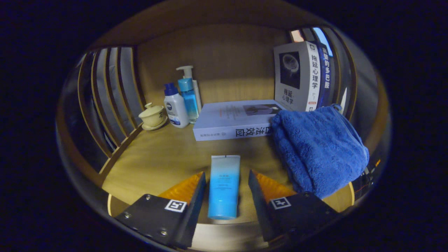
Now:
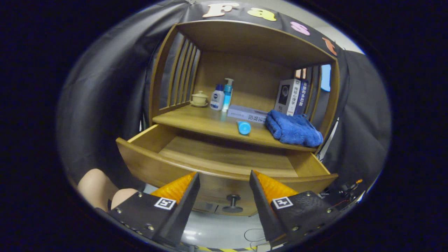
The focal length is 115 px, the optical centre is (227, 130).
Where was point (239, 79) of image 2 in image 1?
[203, 62]
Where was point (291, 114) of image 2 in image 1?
[313, 106]
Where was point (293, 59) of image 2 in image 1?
[283, 13]
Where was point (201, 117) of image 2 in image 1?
[149, 167]
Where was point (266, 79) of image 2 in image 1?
[249, 49]
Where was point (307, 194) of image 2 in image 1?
on the gripper
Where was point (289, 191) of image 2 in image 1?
on the gripper
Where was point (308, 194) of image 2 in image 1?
on the gripper
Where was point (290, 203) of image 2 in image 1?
on the gripper
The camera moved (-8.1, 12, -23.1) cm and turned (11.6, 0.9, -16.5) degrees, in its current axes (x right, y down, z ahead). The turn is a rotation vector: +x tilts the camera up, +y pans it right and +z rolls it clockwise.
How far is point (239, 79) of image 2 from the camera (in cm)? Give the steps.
Same point in image 1: (203, 62)
Lens distortion: too large to triangulate
Depth ≈ 55.9 cm
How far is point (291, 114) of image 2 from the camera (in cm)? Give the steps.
Same point in image 1: (313, 106)
Lens distortion: too large to triangulate
Depth ≈ 43.8 cm
